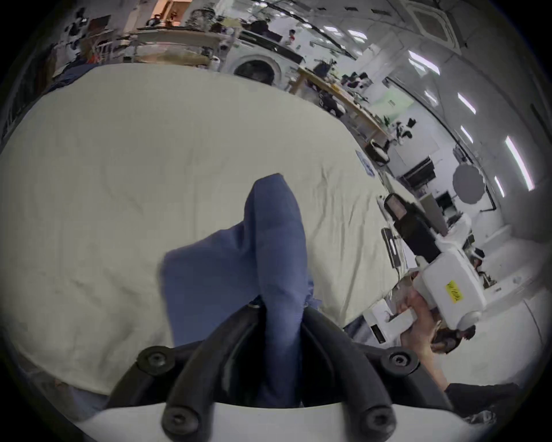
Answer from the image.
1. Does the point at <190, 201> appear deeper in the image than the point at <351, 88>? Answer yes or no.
no
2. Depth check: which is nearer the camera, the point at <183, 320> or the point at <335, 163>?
the point at <183, 320>
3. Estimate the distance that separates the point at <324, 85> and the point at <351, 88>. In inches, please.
117.2 in
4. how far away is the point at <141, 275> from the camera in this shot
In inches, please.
6.5 in
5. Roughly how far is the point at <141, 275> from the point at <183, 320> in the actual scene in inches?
3.3 in
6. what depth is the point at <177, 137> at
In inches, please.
11.3 in
